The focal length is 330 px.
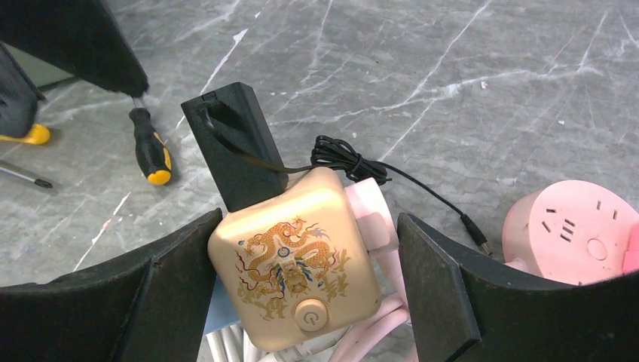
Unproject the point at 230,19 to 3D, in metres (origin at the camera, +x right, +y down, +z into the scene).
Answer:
(-0.108, -0.183, 0.372)

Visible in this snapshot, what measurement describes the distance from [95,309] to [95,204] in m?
0.27

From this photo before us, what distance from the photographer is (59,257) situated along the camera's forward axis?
264 millimetres

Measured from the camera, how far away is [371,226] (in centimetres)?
14.0

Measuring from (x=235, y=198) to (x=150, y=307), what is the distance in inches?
2.20

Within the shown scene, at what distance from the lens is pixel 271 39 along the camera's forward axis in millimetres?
356

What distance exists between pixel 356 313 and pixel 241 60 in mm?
299

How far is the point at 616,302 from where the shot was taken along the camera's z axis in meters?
0.04

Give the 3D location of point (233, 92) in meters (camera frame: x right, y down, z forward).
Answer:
(-0.037, -0.035, 0.131)

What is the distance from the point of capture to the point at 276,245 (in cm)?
11.9

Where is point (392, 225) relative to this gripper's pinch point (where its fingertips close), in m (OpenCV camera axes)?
(0.034, 0.001, -0.008)

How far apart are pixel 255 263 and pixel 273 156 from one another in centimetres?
4.6

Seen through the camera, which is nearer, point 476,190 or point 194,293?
point 194,293

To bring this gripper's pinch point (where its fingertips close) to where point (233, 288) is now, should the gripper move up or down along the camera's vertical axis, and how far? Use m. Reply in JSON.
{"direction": "down", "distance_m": 0.022}

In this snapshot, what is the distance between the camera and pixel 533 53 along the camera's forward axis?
1.097 ft

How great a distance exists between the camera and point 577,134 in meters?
0.29

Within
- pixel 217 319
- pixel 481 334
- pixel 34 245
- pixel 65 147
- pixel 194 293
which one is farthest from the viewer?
pixel 65 147

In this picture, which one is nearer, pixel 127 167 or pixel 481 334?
pixel 481 334

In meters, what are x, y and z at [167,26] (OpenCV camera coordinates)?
(-0.181, -0.176, 0.372)

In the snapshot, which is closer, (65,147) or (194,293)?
(194,293)

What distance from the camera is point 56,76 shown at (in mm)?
329

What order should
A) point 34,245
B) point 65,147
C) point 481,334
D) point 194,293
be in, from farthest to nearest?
point 65,147, point 34,245, point 194,293, point 481,334

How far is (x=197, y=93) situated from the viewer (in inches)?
12.96

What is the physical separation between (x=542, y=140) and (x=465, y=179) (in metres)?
0.09

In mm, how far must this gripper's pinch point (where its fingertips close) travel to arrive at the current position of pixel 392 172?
152

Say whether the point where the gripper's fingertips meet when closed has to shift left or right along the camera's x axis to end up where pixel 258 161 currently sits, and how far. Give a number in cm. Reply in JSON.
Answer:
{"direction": "left", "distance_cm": 2.1}

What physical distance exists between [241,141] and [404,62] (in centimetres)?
25.6
